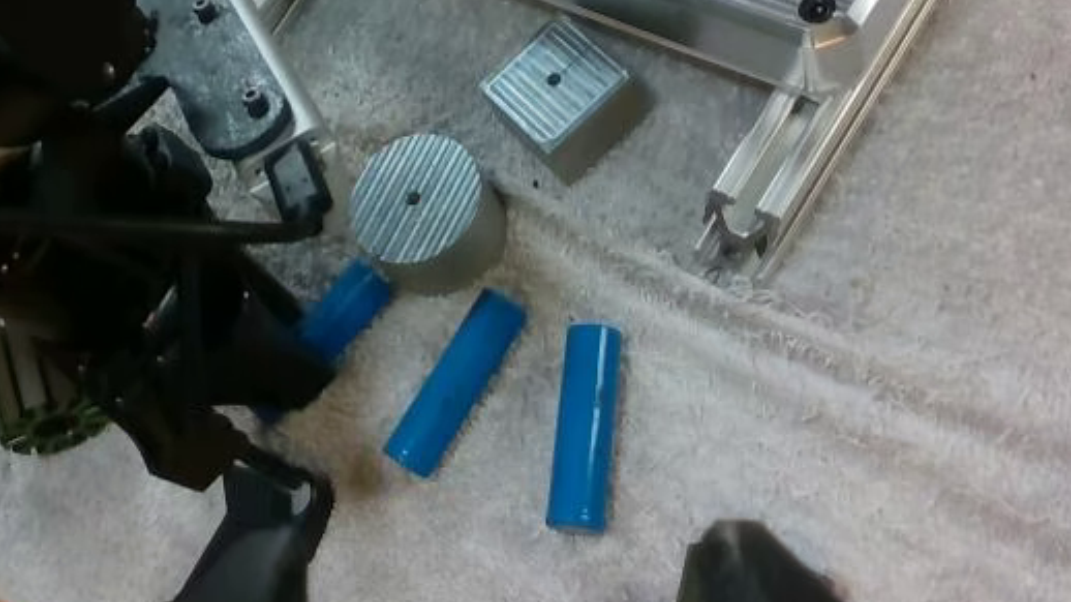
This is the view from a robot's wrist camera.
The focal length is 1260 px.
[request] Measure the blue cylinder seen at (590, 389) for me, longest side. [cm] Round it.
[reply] 6
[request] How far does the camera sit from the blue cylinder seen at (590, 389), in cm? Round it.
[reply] 40
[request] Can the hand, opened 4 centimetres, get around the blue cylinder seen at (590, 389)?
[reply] Yes
